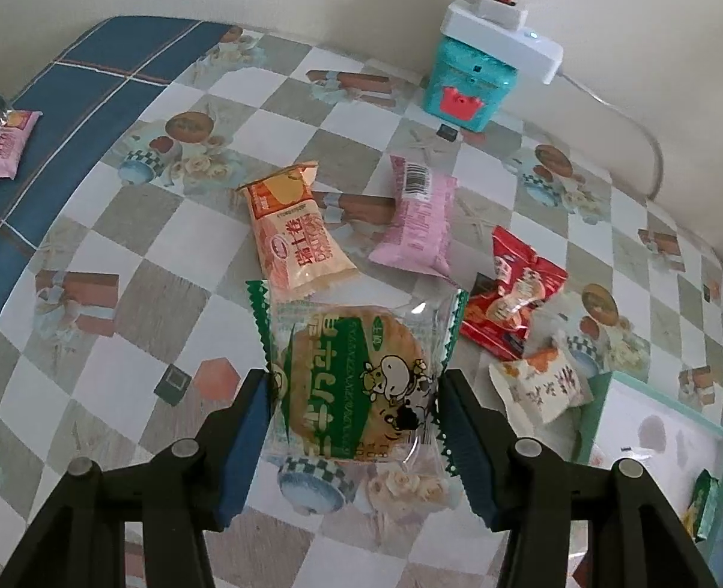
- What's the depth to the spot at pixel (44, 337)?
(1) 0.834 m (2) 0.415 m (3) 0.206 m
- (3) 0.206 m
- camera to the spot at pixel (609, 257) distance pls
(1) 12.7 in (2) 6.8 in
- (1) 12.7 in
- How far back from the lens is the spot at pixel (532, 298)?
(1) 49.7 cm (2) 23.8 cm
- (2) 23.8 cm
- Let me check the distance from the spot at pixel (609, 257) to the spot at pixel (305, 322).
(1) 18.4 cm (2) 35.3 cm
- (2) 35.3 cm
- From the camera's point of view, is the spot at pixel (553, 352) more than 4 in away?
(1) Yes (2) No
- (1) Yes
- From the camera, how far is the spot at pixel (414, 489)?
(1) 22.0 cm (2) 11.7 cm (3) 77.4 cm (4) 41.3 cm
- (1) 22.0 cm
